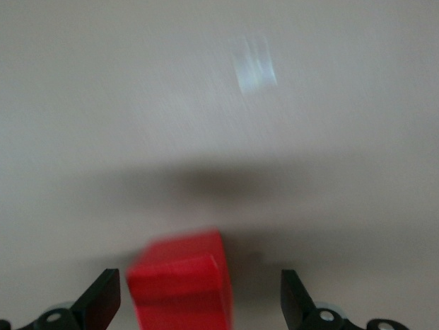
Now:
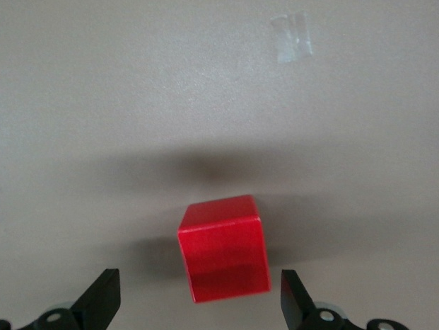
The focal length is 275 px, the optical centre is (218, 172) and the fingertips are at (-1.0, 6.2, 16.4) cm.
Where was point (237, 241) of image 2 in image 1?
[192, 283]
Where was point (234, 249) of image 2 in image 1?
[187, 291]
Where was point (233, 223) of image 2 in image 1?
[188, 263]
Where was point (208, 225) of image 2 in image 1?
[160, 264]
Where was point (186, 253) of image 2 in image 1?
[136, 294]
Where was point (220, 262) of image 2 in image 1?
[172, 305]
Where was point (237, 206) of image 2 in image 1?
[197, 242]
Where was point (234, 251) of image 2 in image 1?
[188, 292]
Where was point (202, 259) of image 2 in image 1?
[153, 301]
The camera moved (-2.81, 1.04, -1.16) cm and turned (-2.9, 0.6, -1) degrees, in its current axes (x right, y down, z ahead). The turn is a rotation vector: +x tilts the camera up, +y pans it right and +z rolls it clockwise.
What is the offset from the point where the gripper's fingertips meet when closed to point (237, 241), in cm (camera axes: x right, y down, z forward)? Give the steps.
In image 1: (192, 283)
Lens distortion: small
Without the rotation = (192, 283) rotated by (2.9, -0.6, 1) degrees = (188, 267)
Parallax in x = 188 − 237 = -49 px
Pixels from centre = 188 − 218 = -30 px
Depth = (focal length × move right − pixels from centre × move ahead) / parallax = (275 × (-2.81) − (-30) × (-1.16)) / (-49) = (-772.75 − 34.8) / (-49) = -807.55 / (-49) = 16.5 cm
Right of the camera = (x − centre x) × depth / focal length = (237 − 218) × 16.5 / 275 = 1.1 cm
Down from the camera = (y − centre y) × depth / focal length = (241 − 172) × 16.5 / 275 = 4.1 cm
Offset = (right, down, depth) − fingertips = (1.1, 4.1, 16.5) − (-1.0, 6.2, 16.4) = (2.1, -2.1, 0.1) cm
Between the fingers? no
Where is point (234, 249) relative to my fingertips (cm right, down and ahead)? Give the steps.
In image 1: (187, 291)
Lens distortion: small
Without the rotation = (187, 291) rotated by (2.9, -0.6, 1) degrees = (183, 274)
Parallax in x = 183 − 234 = -51 px
Pixels from centre = 183 − 218 = -35 px
Depth = (focal length × move right − pixels from centre × move ahead) / parallax = (275 × (-2.81) − (-35) × (-1.16)) / (-51) = (-772.75 − 40.6) / (-51) = -813.35 / (-51) = 15.9 cm
Right of the camera = (x − centre x) × depth / focal length = (234 − 218) × 15.9 / 275 = 0.9 cm
Down from the camera = (y − centre y) × depth / focal length = (249 − 172) × 15.9 / 275 = 4.5 cm
Offset = (right, down, depth) − fingertips = (0.9, 4.5, 15.9) − (-1.0, 6.2, 16.4) = (1.9, -1.7, -0.5) cm
Between the fingers? maybe
